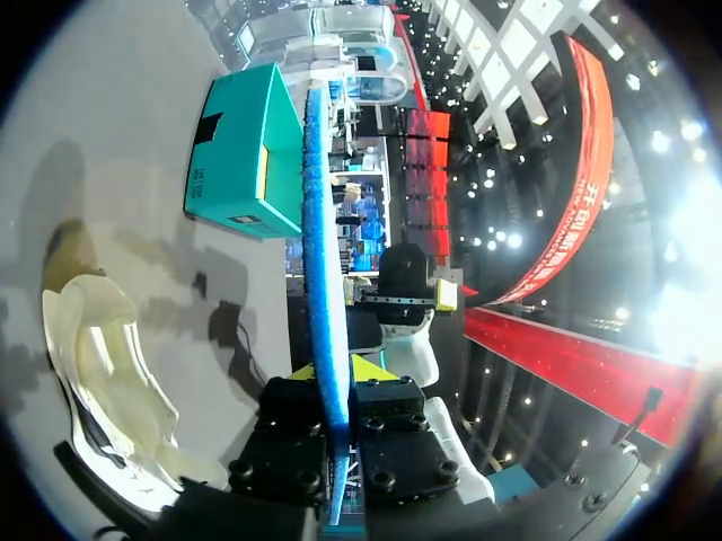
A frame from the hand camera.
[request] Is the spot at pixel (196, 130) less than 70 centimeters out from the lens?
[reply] yes
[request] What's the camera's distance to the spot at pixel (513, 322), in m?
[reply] approximately 3.962 meters
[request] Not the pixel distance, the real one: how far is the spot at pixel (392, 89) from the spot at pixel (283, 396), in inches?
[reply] approximately 258.9 inches
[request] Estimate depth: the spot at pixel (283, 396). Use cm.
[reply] approximately 7.2 centimeters
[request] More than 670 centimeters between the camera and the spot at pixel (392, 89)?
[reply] no
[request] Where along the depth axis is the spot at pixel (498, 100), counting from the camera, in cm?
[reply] approximately 396.7 centimeters
